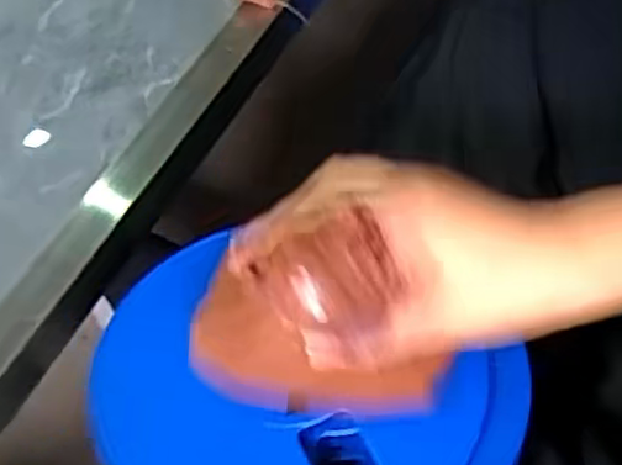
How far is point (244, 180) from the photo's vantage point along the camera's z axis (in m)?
0.96

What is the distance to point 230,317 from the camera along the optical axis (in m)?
0.37

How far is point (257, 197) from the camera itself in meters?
0.98

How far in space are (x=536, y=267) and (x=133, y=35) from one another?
29.2cm

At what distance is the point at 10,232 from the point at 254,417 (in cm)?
16.6

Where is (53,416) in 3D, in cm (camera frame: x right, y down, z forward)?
(-23.0, 16.5, 77.6)

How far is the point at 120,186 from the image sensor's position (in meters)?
0.46

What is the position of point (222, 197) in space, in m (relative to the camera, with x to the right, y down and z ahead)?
(-0.099, -0.039, 0.967)

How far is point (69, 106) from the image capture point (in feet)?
1.60

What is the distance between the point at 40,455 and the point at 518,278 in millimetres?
553

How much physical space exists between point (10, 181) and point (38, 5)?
12.6 cm

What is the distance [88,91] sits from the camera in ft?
1.61

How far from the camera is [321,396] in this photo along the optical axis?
0.37 m

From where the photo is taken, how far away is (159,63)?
500mm

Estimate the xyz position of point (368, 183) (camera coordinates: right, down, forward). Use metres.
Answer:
(0.025, -0.022, 0.373)

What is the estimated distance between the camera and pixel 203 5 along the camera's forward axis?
0.53 metres
